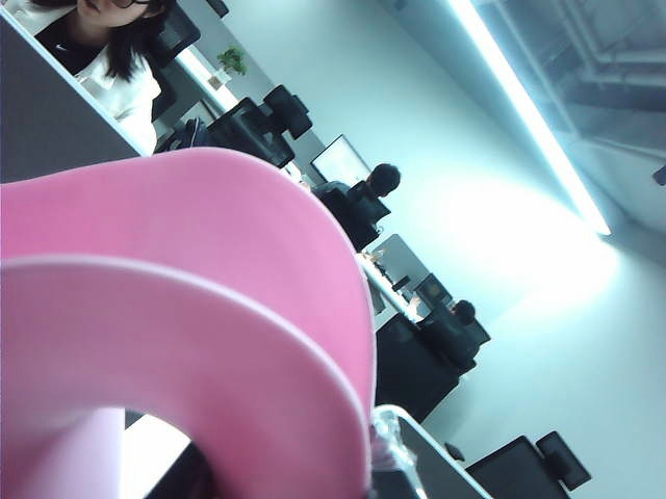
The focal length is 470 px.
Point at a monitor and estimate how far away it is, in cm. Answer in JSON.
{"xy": [338, 161], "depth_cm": 363.0}
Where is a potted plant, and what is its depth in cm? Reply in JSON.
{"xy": [232, 61], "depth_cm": 318.5}
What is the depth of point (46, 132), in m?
0.443
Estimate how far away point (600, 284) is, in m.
3.697
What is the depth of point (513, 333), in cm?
380.1
